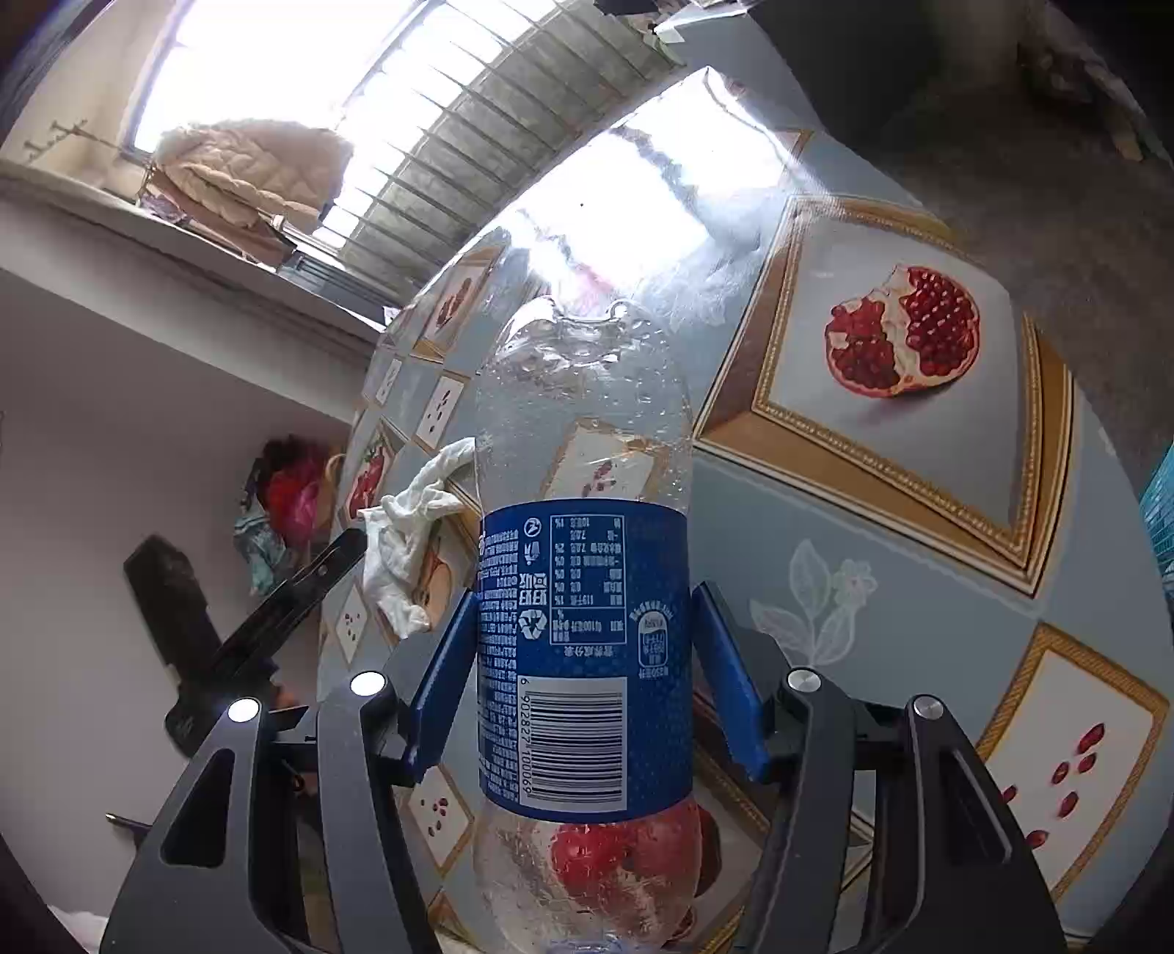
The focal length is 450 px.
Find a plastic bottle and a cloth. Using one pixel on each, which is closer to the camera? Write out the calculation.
Plastic bottle: pixel (593, 866), depth ≈ 13.1 cm
Cloth: pixel (397, 525), depth ≈ 32.2 cm
Comparison: 13.1 < 32.2
Closer: plastic bottle
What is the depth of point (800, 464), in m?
0.135
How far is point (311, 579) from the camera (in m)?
0.218
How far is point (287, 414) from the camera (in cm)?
113.6
